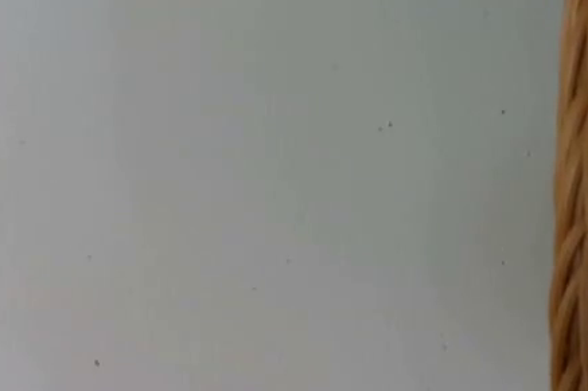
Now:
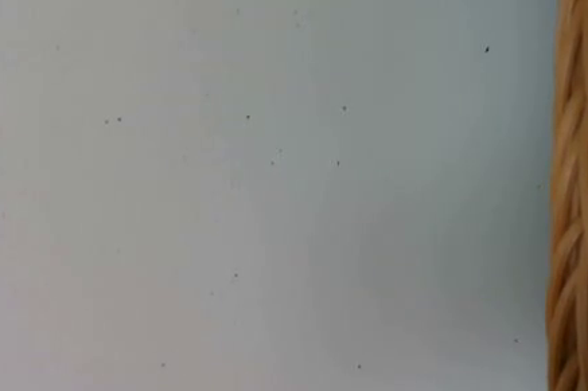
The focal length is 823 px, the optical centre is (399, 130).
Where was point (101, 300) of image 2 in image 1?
[388, 285]
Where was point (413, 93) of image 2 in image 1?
out of view
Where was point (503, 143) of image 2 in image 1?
out of view
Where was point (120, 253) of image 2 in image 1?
[400, 242]
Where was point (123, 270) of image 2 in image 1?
[404, 258]
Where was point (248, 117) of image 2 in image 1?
[502, 108]
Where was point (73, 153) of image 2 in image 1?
[354, 154]
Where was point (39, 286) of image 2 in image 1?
[336, 275]
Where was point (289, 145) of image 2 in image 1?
[544, 132]
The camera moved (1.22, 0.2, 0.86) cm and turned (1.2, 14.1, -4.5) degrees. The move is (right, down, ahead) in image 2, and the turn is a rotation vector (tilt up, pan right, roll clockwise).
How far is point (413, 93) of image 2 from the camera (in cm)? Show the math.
Same point in image 1: out of view, so can't triangulate
Estimated depth ≈ 24.4 cm
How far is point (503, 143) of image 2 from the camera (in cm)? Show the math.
Same point in image 1: out of view, so can't triangulate
Estimated depth ≈ 26.7 cm
